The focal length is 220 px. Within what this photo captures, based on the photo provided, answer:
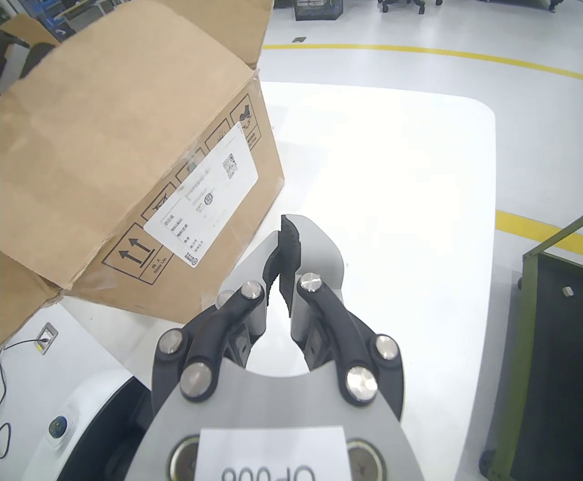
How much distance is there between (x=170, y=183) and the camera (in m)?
0.164

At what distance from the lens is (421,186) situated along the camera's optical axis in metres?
0.287

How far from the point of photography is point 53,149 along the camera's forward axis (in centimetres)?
13.2

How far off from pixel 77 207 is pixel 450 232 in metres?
0.352

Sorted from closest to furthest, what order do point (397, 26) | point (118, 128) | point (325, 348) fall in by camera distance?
point (325, 348) → point (118, 128) → point (397, 26)

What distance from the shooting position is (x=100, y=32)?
154 mm

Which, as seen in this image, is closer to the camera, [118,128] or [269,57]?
[118,128]

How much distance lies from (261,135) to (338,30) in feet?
8.436

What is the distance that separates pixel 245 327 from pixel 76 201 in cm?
14.0

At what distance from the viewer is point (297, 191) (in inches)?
12.73

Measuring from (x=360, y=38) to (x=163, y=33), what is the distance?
2392mm

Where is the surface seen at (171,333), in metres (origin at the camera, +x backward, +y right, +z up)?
(-0.070, -0.036, -0.033)

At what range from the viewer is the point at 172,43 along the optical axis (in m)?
0.176

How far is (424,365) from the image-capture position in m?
0.195

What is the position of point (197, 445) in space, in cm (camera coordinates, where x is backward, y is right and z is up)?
(-4.6, -1.9, -4.9)

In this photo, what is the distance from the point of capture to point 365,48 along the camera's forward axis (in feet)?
5.653

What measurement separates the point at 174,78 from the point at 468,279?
34.3 cm

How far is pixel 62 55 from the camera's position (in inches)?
5.54

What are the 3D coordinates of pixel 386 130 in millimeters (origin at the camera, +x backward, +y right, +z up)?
(-349, 170, 167)

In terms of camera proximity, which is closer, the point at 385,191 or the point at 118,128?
the point at 118,128

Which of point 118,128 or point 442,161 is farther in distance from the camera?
point 442,161

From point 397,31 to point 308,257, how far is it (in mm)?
2662

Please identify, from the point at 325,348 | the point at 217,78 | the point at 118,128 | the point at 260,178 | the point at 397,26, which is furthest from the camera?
the point at 397,26
